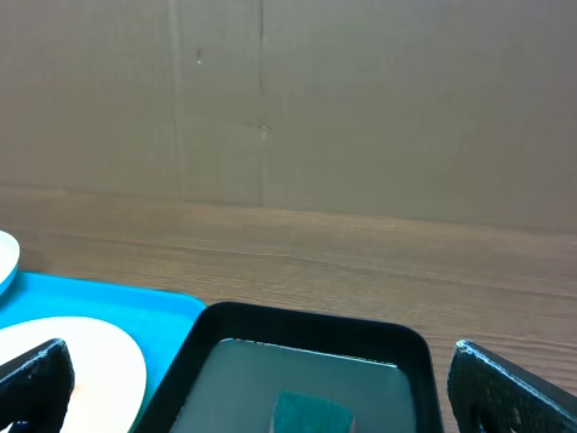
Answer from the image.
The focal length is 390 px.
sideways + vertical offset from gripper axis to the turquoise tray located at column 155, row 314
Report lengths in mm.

left by 107; down by 187

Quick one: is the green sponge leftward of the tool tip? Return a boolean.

False

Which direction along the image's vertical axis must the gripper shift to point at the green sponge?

down

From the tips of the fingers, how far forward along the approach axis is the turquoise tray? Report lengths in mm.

252

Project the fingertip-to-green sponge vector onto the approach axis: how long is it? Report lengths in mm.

110

